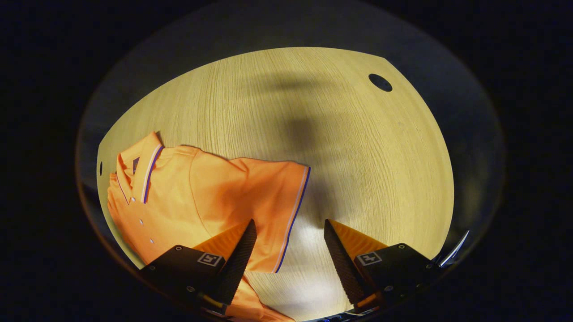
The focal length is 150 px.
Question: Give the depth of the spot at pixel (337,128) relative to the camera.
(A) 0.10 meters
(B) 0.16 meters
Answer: B

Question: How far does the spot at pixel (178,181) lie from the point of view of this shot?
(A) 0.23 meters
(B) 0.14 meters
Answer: B

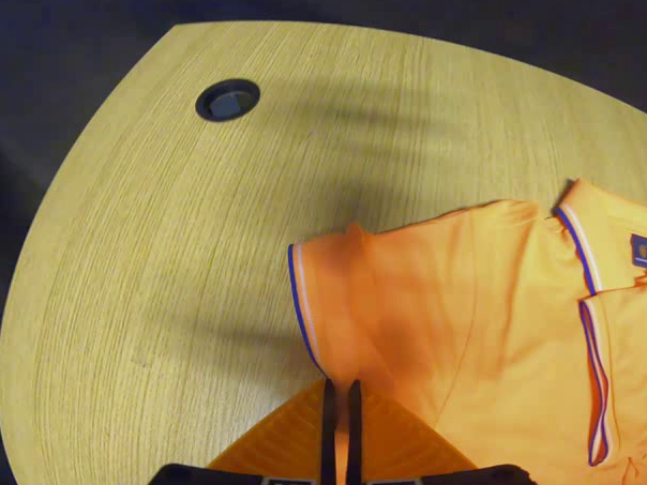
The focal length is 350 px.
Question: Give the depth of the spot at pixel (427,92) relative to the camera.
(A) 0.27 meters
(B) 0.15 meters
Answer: A

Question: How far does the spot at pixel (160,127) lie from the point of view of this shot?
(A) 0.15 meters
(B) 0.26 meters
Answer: B

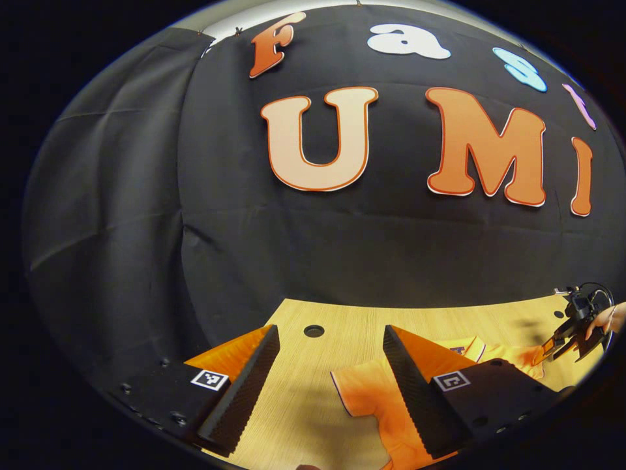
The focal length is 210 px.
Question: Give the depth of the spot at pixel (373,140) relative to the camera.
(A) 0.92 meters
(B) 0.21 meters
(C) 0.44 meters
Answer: C

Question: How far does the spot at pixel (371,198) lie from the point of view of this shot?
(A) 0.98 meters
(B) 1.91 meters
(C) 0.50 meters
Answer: C

